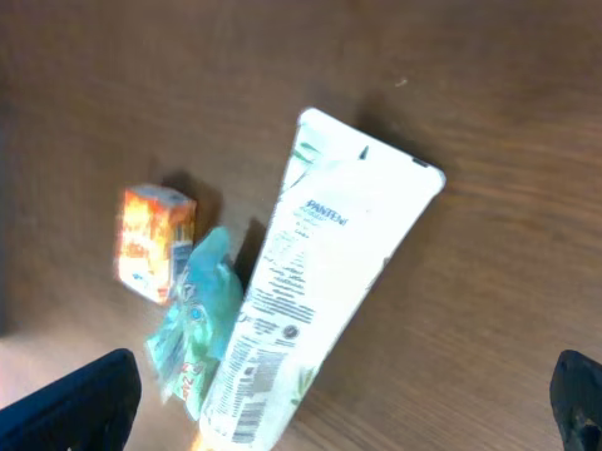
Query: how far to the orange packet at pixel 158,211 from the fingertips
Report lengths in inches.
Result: ~8.8 inches
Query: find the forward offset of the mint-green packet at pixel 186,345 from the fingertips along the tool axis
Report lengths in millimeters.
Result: ~121 millimeters
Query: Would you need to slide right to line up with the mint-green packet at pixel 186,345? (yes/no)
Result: No
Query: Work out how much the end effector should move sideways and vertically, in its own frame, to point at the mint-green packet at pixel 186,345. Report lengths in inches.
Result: 3.7 inches left / 3.9 inches down
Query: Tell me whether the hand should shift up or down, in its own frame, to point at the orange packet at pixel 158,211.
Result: Down
